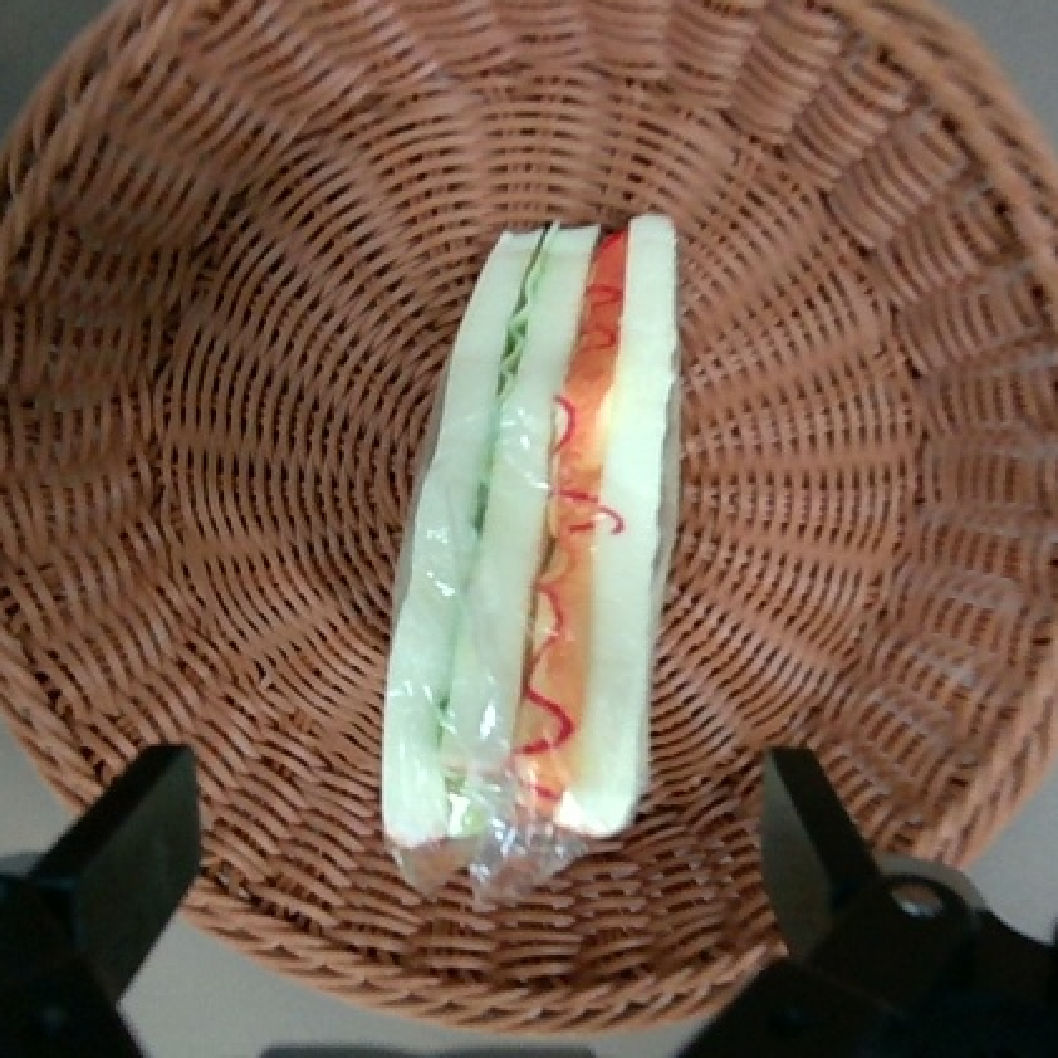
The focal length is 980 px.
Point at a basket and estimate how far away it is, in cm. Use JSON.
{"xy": [136, 353], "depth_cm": 27.2}
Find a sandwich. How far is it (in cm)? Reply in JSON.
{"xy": [534, 546], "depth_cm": 19.2}
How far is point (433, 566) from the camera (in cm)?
19.3
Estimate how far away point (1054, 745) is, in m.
0.237
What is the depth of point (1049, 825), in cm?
30.3
